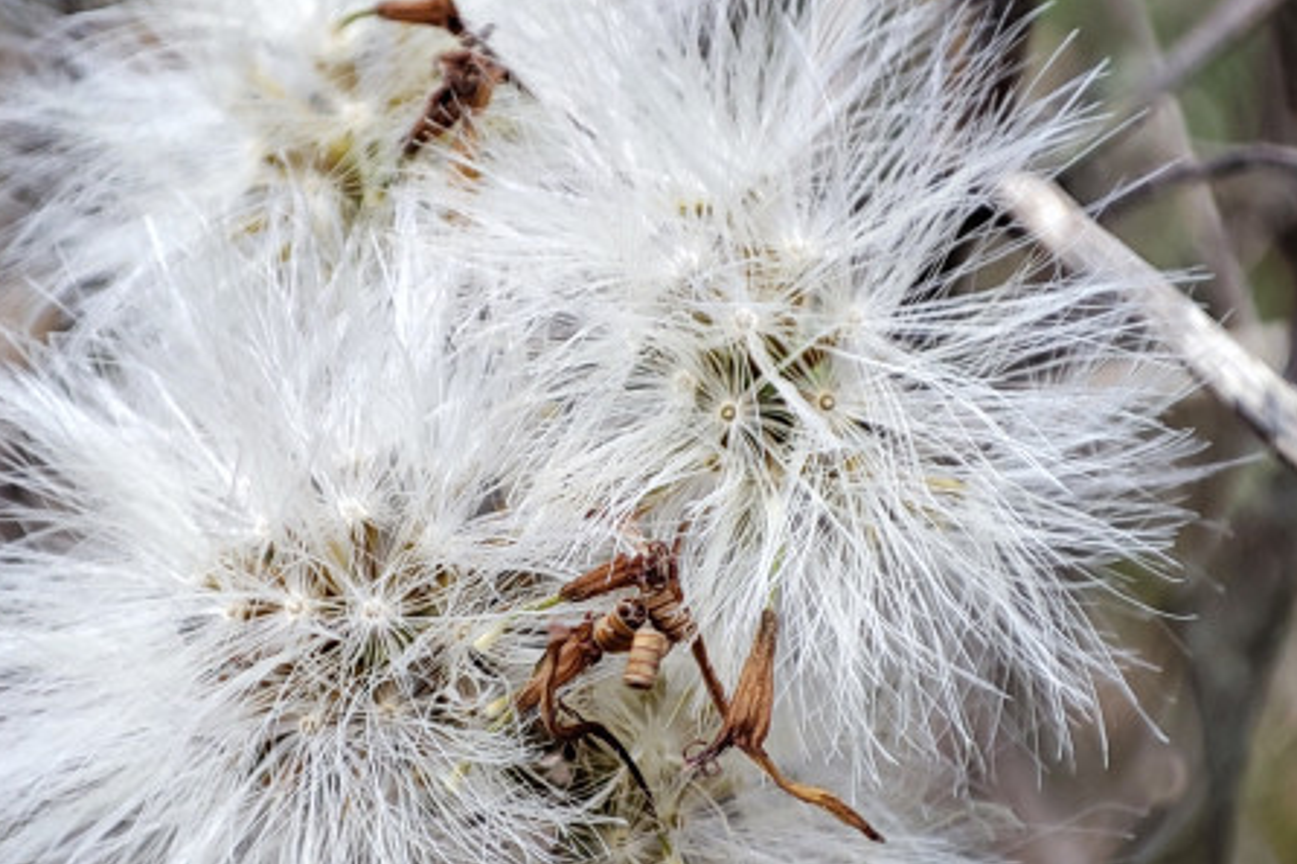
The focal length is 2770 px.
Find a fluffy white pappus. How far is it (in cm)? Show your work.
Pixel: (827, 347)
Opposite edges: (612, 10), (1065, 743)
Size in the image = √((1065 - 612)² + (743 - 10)²) = 862 px
Actual size ≈ 2.1 cm
Distance = focal length · actual size / size in the image = 2770 · 2.1 / 862 = 6.7 cm
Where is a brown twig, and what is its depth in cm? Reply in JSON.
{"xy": [1275, 161], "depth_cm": 7.2}
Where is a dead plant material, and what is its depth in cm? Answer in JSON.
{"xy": [649, 653], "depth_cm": 6.3}
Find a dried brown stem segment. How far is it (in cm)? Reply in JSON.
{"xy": [757, 725], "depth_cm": 6.4}
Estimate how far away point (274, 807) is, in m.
0.069
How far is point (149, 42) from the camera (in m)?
0.085
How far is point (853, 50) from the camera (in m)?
0.071
